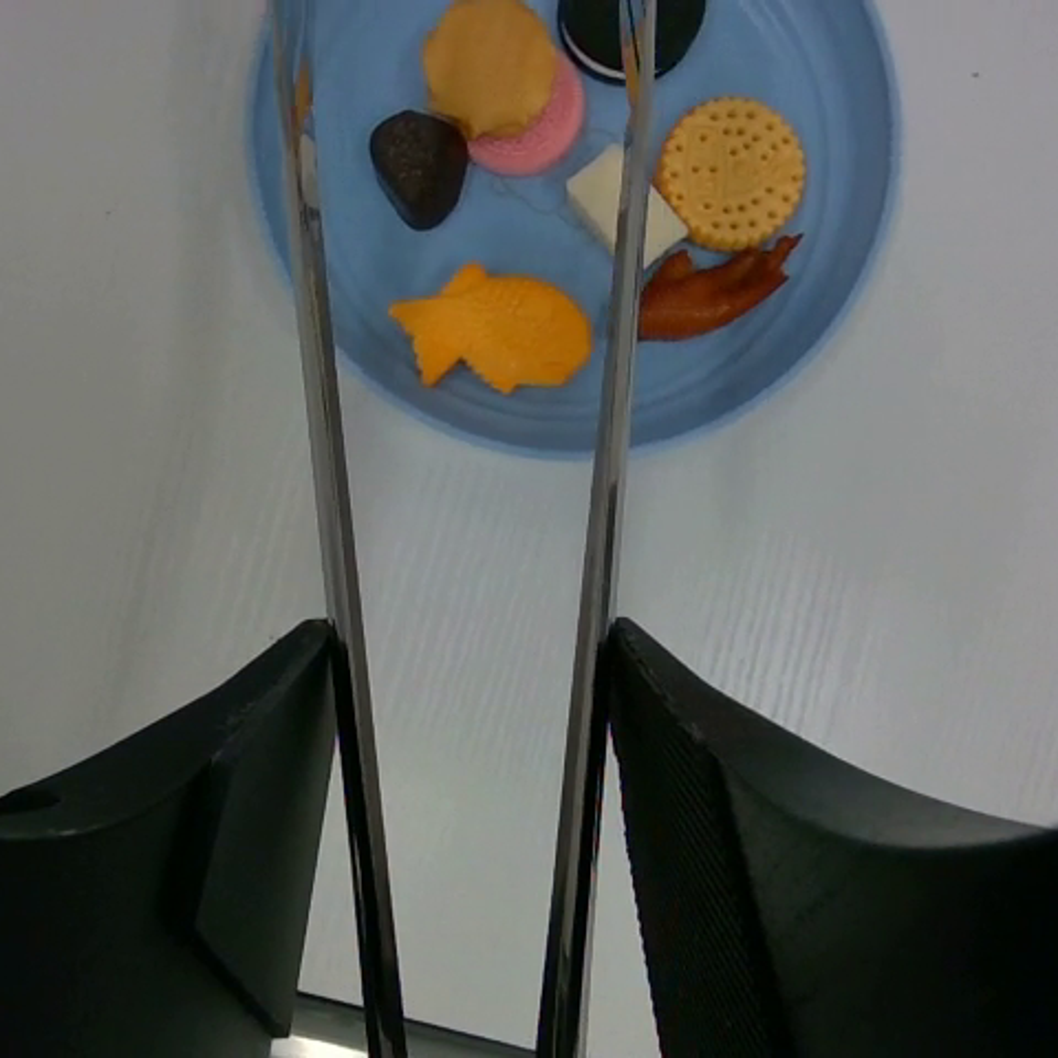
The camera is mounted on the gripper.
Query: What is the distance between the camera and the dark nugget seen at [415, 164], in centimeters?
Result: It's about 26 cm away.
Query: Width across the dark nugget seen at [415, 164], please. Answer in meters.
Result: It measures about 0.03 m.
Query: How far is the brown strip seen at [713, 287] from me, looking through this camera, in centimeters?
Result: It's roughly 27 cm from the lens.
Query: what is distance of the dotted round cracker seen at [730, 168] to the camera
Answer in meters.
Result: The camera is 0.27 m from the dotted round cracker seen at [730, 168].
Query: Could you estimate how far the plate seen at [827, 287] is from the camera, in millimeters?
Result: 272 mm.
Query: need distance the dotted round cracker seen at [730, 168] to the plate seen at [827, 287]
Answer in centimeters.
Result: Approximately 5 cm.
